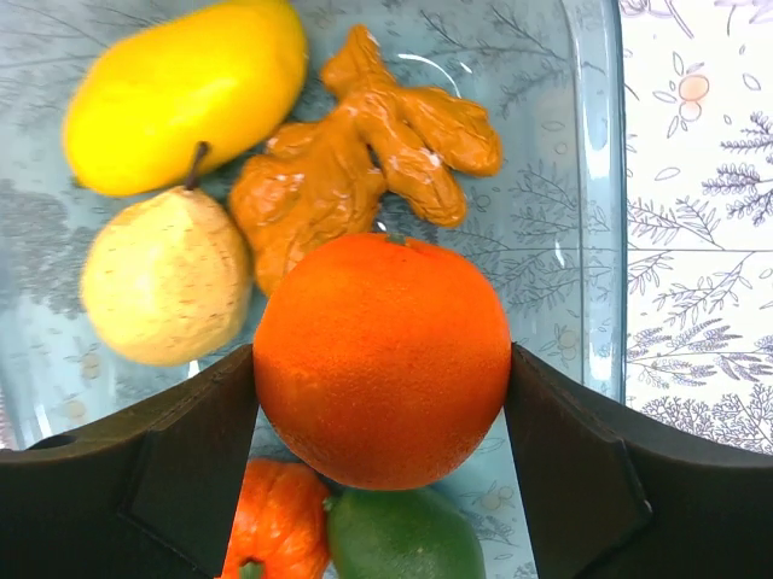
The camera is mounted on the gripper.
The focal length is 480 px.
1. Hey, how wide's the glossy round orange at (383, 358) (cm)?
~7.0 centimetres
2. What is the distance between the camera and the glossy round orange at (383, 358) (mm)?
~113 millimetres
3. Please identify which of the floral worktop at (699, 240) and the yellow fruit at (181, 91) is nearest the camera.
the yellow fruit
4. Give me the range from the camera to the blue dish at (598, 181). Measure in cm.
~22.9 centimetres
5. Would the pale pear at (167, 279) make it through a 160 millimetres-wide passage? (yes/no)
yes
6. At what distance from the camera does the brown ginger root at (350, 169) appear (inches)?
~8.2 inches
